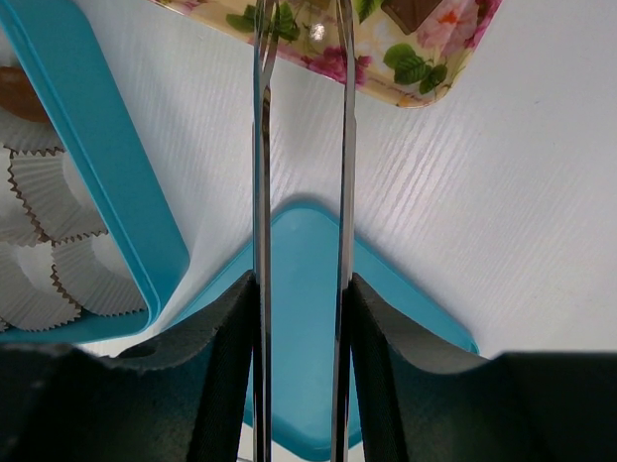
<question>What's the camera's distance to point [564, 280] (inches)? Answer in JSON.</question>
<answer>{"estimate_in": 10.1}</answer>
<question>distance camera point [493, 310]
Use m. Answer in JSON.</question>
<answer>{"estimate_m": 0.270}</answer>
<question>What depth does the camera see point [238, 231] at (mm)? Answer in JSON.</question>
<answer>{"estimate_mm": 254}</answer>
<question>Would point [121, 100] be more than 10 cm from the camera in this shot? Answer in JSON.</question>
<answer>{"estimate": true}</answer>
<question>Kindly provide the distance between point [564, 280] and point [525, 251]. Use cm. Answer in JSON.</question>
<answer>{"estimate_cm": 3.8}</answer>
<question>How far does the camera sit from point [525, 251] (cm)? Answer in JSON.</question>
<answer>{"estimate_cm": 24.8}</answer>
